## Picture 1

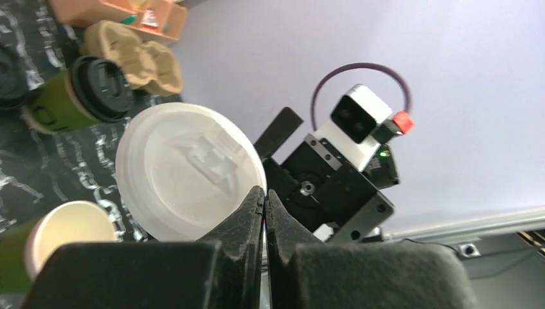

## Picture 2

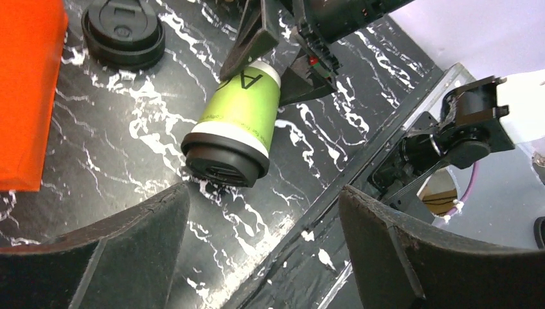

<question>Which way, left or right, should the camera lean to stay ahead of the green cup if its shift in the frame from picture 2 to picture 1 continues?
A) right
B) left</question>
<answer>B</answer>
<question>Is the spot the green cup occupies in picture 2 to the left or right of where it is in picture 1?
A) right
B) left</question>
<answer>A</answer>
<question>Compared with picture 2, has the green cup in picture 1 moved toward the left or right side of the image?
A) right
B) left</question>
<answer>B</answer>
